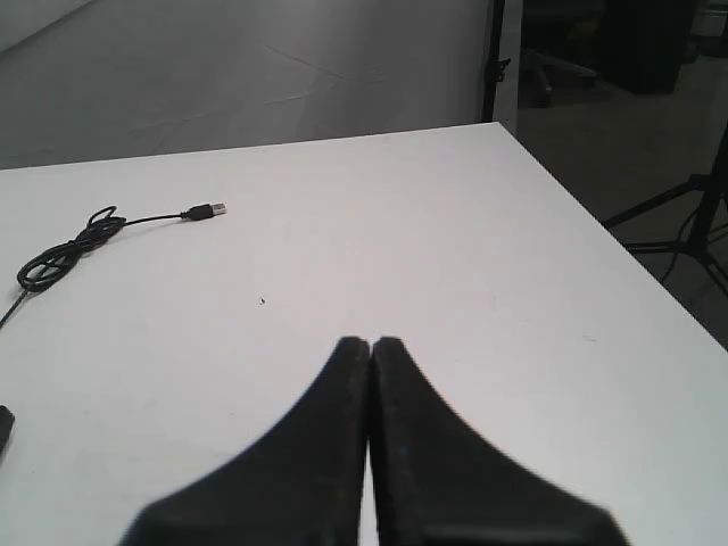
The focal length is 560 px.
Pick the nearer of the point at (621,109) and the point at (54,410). The point at (54,410)
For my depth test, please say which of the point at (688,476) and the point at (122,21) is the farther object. The point at (122,21)
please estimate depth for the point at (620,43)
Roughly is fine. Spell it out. One hundred eight inches
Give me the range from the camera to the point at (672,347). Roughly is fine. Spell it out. Fourteen inches
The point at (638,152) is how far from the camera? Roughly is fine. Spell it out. Eighty-nine inches
